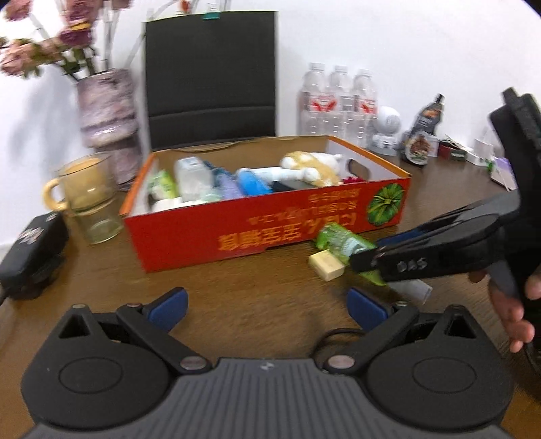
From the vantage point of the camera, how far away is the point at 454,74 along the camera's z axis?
22.43 inches

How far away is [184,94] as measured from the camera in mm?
403

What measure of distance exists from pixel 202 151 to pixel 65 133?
1.366 feet

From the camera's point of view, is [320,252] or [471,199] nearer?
[320,252]

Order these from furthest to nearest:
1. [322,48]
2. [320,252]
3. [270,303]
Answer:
[322,48] → [320,252] → [270,303]

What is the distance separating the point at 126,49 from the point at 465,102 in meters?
1.071

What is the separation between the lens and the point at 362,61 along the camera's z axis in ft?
1.727

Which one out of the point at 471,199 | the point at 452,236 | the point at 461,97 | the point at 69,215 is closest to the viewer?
the point at 452,236

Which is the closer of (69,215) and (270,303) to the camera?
(270,303)

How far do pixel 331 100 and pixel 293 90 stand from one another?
9.3 centimetres

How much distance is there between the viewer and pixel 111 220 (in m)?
0.291

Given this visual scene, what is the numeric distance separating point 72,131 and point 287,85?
0.549 metres

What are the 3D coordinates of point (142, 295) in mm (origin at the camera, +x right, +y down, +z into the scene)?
(-123, 65, 217)

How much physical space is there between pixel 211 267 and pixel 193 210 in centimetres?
6.7

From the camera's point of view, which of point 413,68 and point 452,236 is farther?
point 413,68

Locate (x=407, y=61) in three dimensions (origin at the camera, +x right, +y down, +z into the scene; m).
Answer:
(0.406, -0.488, 0.537)

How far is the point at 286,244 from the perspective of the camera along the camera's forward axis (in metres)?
0.285

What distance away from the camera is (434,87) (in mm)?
591

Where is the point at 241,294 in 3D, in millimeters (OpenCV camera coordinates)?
(-25, 60, 223)

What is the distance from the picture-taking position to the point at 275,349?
0.175 m

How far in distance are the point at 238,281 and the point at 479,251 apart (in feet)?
0.660

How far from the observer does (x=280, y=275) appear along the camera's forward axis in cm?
24.4

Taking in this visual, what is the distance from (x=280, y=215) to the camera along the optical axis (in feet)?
0.815
